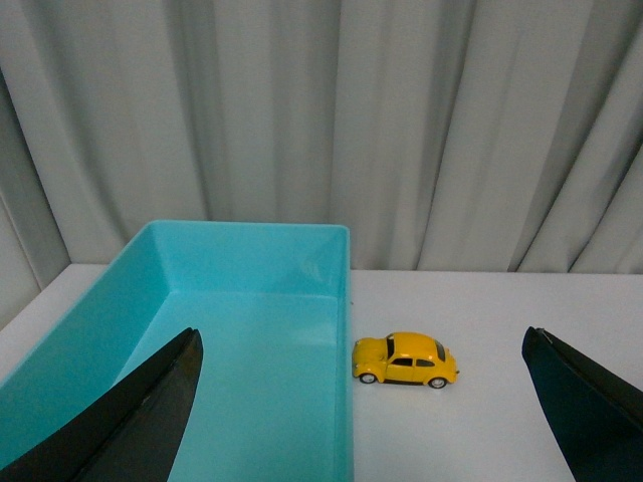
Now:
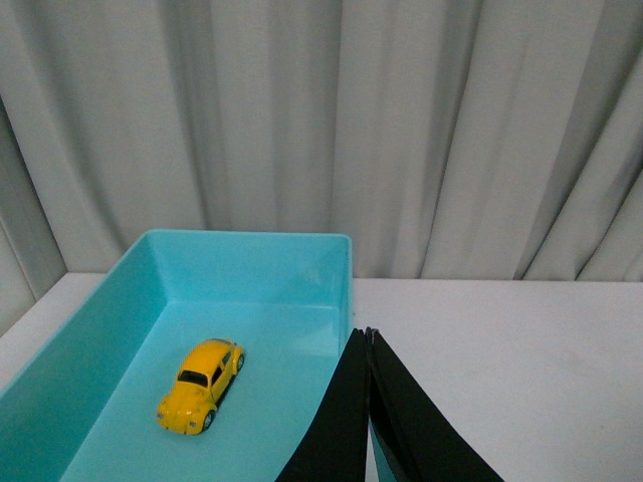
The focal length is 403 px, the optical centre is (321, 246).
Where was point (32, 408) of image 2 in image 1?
[41, 387]
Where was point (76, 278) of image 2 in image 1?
[79, 269]
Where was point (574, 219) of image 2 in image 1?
[566, 212]
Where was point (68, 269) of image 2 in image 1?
[72, 260]
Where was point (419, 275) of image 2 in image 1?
[416, 267]
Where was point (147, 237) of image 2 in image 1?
[149, 228]
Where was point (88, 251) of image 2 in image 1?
[91, 242]
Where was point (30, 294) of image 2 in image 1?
[35, 284]
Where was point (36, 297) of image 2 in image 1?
[41, 287]
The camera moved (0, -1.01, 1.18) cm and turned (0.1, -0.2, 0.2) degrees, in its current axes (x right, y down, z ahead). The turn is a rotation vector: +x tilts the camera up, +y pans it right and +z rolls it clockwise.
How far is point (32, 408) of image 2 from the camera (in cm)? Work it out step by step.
Match in image 1: (41, 387)
Lens distortion: small
Corrected for the turn = (41, 387) rotated by (-0.1, 0.2, -0.2) degrees = (43, 388)
Disparity in y = 388 − 408 = -20 px
Pixels from centre = 388 − 246 = 142 px
Depth = (focal length × move down − pixels from centre × move ahead) / disparity = (403 × (-1.01) − 142 × 1.18) / (-20) = (-407.03 − 167.56) / (-20) = -574.59 / (-20) = 28.7 cm
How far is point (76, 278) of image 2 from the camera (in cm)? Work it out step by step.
Match in image 1: (79, 269)
Lens distortion: small
Corrected for the turn = (79, 269) rotated by (-0.1, 0.2, -0.2) degrees = (81, 270)
Disparity in y = 270 − 278 = -8 px, too small to triangulate
Depth ≈ 55.9 cm
